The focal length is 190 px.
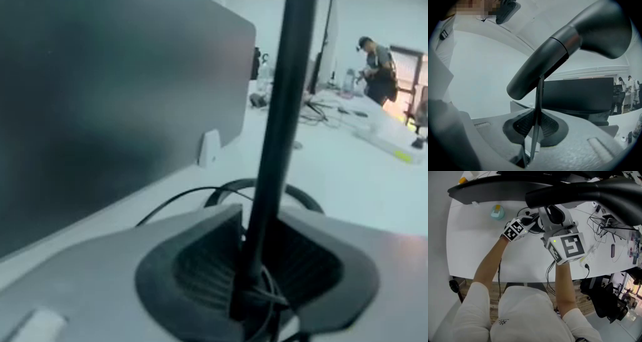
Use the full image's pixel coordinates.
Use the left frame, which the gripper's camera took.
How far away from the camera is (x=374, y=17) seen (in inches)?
78.52

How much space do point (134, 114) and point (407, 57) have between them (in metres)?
4.580

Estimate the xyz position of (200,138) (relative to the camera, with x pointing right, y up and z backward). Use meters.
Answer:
(-0.022, 0.051, -0.307)

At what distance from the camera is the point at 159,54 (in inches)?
7.07

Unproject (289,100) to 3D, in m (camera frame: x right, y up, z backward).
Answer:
(0.028, 0.026, -0.063)

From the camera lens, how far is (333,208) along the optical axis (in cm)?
24.4

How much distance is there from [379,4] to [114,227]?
189.18 inches

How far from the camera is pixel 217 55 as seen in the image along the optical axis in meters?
0.250

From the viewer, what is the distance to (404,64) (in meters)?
2.078

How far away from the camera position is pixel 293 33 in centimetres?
5.0

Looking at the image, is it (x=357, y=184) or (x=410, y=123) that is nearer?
(x=357, y=184)

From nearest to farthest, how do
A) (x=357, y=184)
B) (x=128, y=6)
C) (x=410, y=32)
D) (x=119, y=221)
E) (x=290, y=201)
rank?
(x=128, y=6), (x=119, y=221), (x=290, y=201), (x=357, y=184), (x=410, y=32)

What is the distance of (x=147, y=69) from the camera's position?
178 millimetres

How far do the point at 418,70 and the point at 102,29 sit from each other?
466.9cm

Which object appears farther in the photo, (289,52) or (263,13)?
(263,13)

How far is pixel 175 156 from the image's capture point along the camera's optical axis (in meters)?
0.275

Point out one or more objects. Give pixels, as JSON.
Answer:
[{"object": "dark monitor", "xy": [34, 90]}, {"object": "black cable", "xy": [273, 338]}]

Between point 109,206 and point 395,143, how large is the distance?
66.2cm
